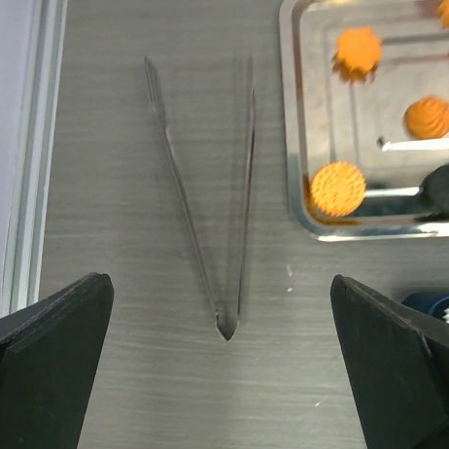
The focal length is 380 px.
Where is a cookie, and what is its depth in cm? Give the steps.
Location: (337, 189)
Opposite edges: (309, 189), (365, 189)
Apparent size = 365 - 309 = 56 px
Physical size ~ 5.0 cm
Distance from the camera = focal length * physical size / apparent size = 380 * 5.0 / 56 = 33.9 cm
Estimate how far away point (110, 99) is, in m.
0.393
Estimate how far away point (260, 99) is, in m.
0.375
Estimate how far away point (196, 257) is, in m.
0.361
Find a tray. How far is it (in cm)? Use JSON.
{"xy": [292, 117], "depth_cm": 36.1}
